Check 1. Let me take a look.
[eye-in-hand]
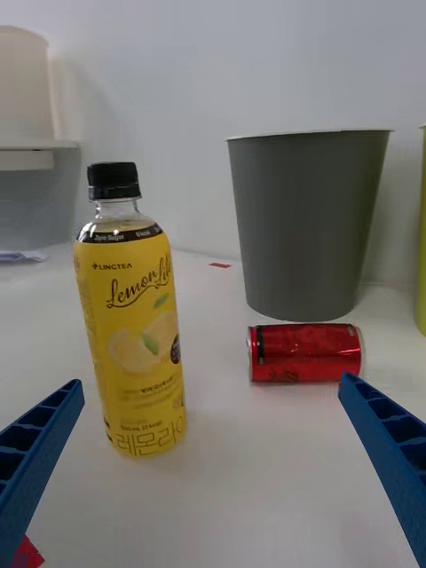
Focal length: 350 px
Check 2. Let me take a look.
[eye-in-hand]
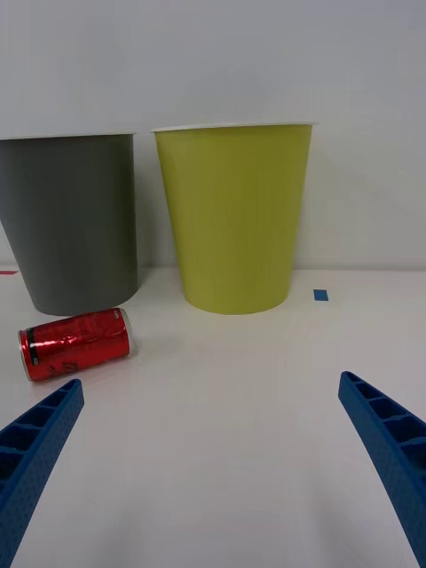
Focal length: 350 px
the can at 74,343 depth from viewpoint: 0.340 meters
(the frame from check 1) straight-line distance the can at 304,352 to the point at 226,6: 0.569 meters
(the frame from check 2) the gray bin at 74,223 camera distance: 0.424 meters
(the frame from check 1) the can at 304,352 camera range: 0.312 meters
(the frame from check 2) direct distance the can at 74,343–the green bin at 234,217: 0.219 meters
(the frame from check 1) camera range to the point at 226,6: 0.556 meters
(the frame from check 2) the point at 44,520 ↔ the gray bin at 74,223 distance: 0.311 meters
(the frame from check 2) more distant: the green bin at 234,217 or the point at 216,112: the point at 216,112
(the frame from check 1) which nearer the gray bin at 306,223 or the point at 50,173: the gray bin at 306,223
